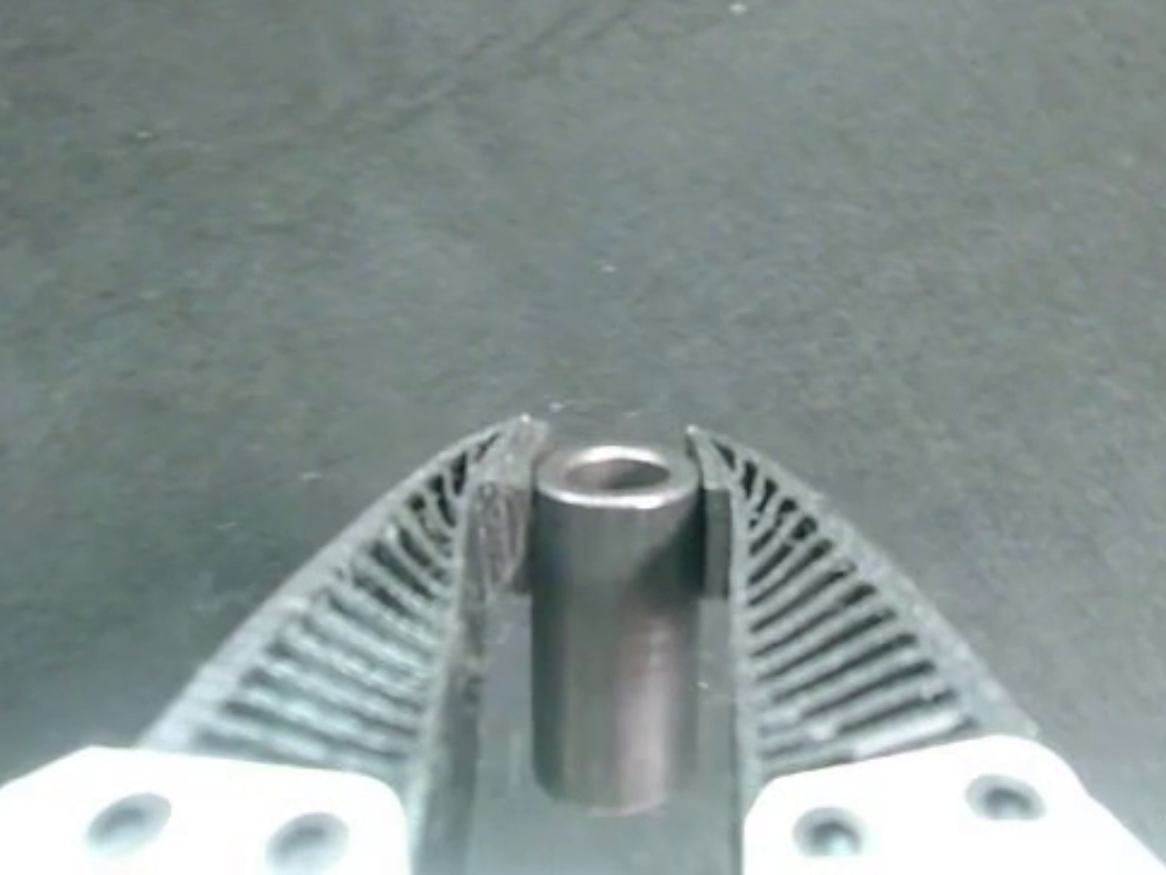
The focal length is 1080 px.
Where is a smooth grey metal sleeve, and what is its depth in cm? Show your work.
Pixel: (615, 507)
Endpoints: (616, 447), (616, 811)
Size in pixels = 811 - 447 = 364 px
True size ≈ 4.2 cm
Distance = focal length * true size / size in pixels = 1080 * 4.2 / 364 = 12.5 cm
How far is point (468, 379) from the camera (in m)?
0.210
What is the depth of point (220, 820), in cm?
7.1
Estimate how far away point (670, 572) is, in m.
0.122
